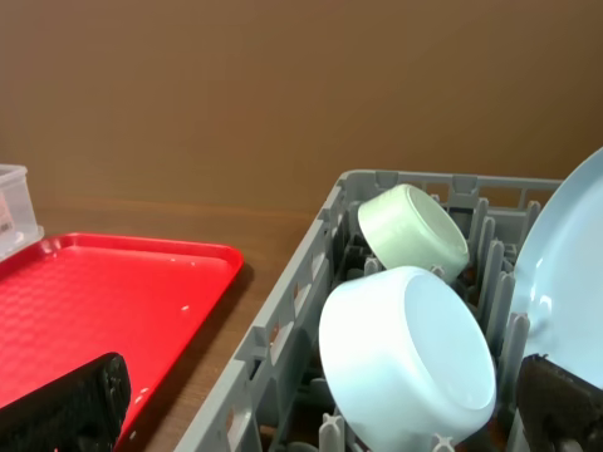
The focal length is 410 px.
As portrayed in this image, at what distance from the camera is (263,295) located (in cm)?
45.7

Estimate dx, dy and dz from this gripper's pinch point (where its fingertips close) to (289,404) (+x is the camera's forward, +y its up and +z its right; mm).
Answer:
(202, -96, -13)

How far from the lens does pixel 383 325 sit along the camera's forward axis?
21.4 centimetres

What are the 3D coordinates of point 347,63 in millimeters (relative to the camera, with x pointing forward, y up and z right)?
(549, 221, 63)

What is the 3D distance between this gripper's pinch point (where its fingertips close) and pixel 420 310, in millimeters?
146

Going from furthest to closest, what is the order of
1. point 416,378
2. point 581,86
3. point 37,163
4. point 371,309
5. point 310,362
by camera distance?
point 37,163
point 581,86
point 310,362
point 371,309
point 416,378

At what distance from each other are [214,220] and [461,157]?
0.384 metres

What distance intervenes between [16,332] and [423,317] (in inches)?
15.90

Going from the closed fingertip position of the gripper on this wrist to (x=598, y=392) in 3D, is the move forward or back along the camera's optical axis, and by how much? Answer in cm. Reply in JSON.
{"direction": "back", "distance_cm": 2.5}

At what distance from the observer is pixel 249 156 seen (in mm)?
649

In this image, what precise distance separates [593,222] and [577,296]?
0.196 feet

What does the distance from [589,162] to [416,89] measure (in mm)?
282

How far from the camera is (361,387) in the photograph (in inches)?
8.32

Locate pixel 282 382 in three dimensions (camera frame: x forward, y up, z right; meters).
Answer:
(0.283, -0.108, -0.013)

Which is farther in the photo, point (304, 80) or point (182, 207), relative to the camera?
point (182, 207)

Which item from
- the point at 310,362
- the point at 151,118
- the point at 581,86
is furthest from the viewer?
the point at 151,118

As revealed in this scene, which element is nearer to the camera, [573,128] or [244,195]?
[573,128]

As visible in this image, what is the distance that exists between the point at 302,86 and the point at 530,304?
0.410m

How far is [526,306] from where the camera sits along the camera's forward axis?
334mm

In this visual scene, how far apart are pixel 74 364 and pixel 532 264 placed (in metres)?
0.415

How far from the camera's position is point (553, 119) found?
0.509 metres

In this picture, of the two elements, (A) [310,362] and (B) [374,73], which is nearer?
(A) [310,362]

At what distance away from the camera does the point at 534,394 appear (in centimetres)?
8.6

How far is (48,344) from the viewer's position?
1.303 ft

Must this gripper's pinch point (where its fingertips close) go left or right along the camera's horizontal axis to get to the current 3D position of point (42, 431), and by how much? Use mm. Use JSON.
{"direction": "left", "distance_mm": 47}

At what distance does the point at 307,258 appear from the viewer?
336mm

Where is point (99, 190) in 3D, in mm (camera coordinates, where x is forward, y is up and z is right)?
(758, 65, -365)
